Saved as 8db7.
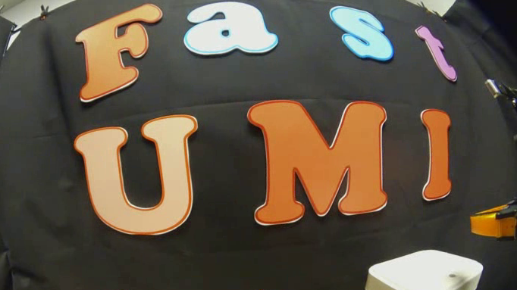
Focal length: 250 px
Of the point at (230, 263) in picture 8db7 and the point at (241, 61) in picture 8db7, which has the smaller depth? the point at (230, 263) in picture 8db7
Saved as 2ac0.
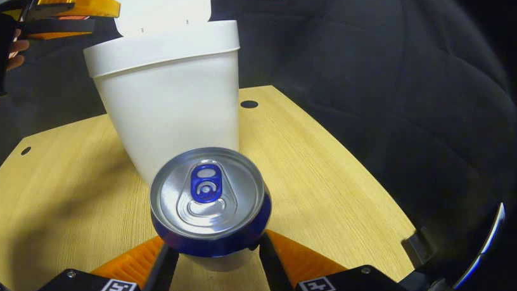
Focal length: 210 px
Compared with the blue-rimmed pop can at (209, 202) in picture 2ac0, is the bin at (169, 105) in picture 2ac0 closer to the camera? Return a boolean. false
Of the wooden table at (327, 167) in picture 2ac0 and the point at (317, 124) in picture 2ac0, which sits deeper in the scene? the point at (317, 124) in picture 2ac0
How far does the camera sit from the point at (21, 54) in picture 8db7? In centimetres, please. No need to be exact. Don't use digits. fifty-two centimetres
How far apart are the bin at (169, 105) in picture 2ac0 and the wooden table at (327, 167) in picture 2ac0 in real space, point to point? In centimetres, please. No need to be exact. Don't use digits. thirty-one centimetres
